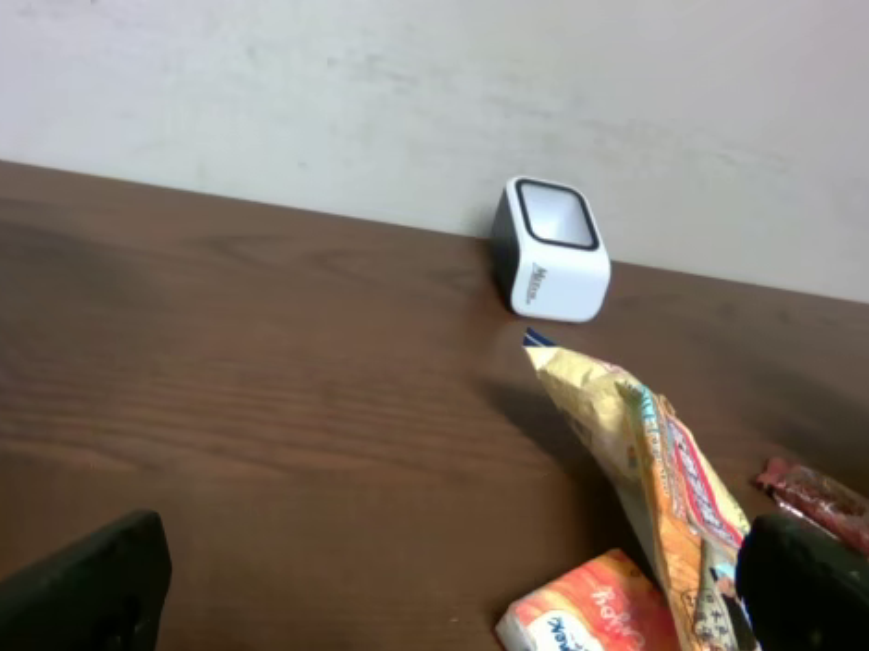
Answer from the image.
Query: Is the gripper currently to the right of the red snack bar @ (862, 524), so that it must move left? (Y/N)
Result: N
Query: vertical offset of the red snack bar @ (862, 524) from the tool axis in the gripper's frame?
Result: down: 0.208 m
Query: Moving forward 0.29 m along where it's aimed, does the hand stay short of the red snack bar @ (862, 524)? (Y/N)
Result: N
